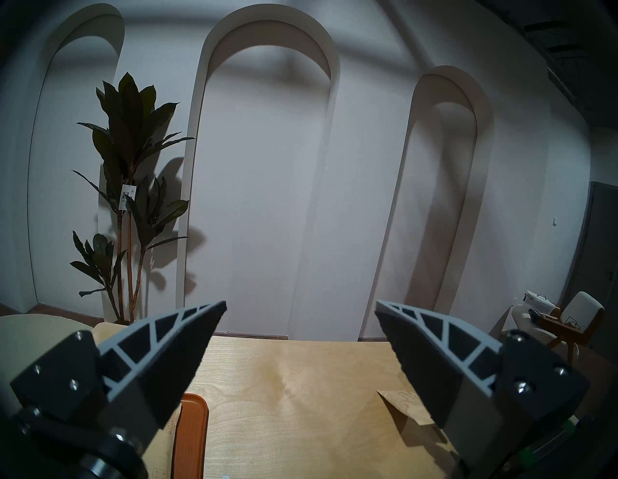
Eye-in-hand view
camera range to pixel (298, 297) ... 1.66 meters
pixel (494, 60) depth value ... 1.48 meters
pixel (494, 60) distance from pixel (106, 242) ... 3.07 meters
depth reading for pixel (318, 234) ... 1.51 meters
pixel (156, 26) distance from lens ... 1.02 meters
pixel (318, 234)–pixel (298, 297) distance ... 0.49 meters
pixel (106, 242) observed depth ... 1.18 meters
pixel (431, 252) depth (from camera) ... 1.95 meters
